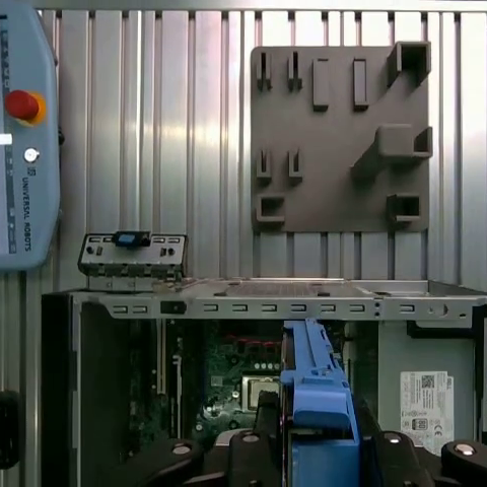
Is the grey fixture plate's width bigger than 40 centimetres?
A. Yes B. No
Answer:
B. No
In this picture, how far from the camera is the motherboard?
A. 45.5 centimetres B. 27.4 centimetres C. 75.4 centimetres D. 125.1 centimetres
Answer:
A. 45.5 centimetres
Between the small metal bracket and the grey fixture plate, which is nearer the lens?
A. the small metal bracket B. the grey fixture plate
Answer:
A. the small metal bracket
